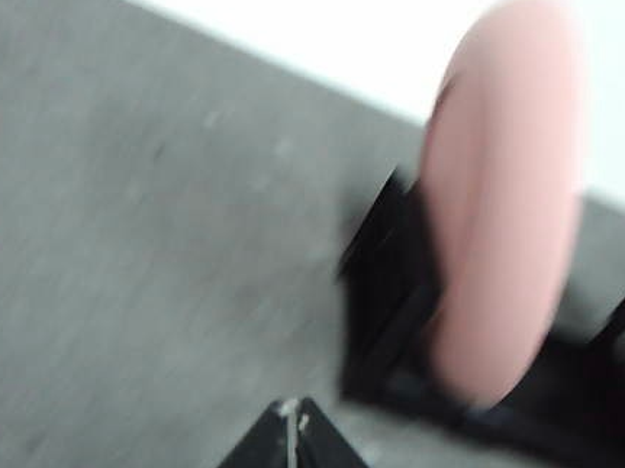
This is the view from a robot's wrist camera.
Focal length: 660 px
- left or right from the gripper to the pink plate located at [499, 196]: Right
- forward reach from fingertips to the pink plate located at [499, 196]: 15.3 cm
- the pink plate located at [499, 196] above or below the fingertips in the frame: Above
